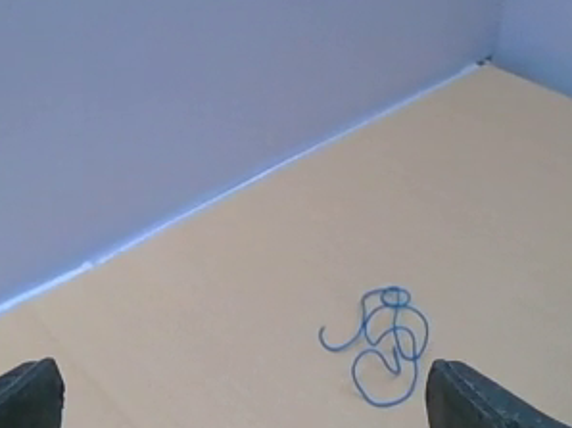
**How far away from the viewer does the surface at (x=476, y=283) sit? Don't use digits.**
sixty centimetres

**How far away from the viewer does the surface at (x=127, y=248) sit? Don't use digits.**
sixty-five centimetres

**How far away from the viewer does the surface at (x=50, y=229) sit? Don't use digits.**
sixty centimetres

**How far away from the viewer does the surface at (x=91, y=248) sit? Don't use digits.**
sixty-four centimetres

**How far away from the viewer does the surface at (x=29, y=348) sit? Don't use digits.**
fifty-six centimetres

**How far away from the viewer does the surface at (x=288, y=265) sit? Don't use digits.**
sixty-three centimetres

